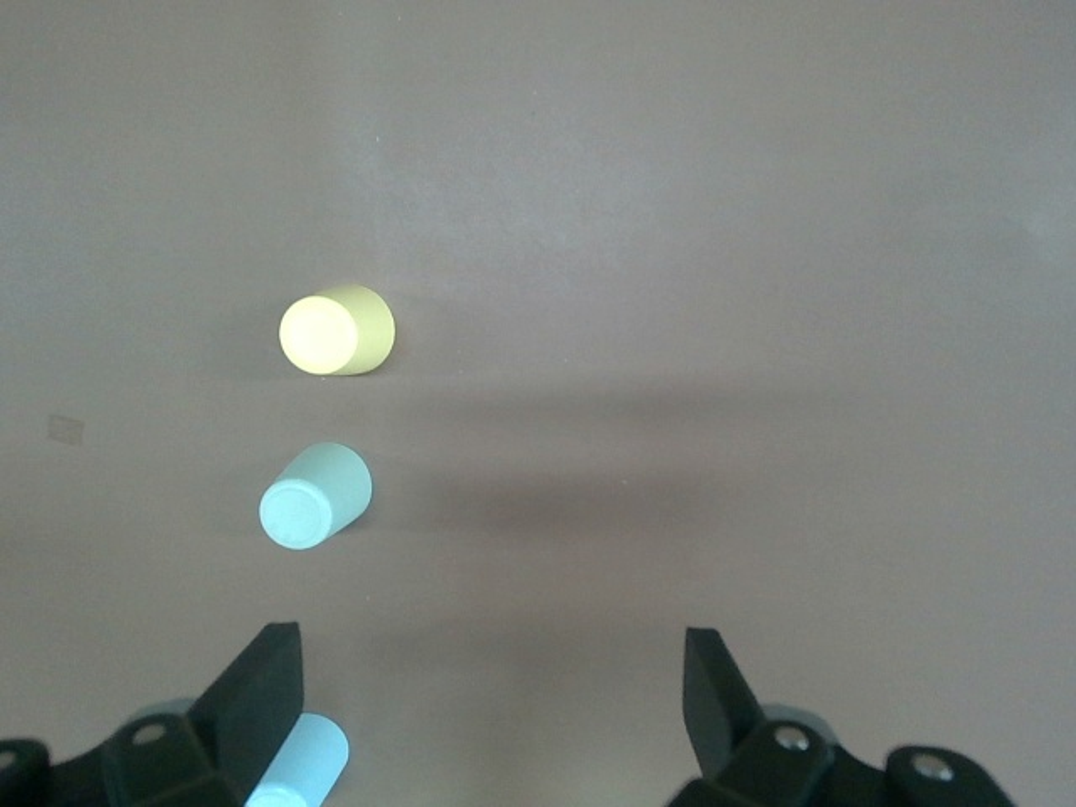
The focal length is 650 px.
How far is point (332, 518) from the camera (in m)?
0.48
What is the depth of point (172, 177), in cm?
52.7
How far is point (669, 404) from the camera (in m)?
0.56
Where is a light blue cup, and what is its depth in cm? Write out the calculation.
Location: (323, 491)
Endpoints: (285, 467), (344, 525)
Span in the image = sqrt((344 - 285)^2 + (525 - 467)^2) = 83 px
Physical span ≈ 6.4 cm
Depth = focal length * physical span / span in the image = 650 * 6.4 / 83 = 50.1 cm
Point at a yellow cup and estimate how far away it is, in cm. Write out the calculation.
Location: (338, 332)
Endpoints: (337, 288), (337, 374)
Span in the image = 374 - 288 = 86 px
Physical span ≈ 6.4 cm
Depth = focal length * physical span / span in the image = 650 * 6.4 / 86 = 48.4 cm
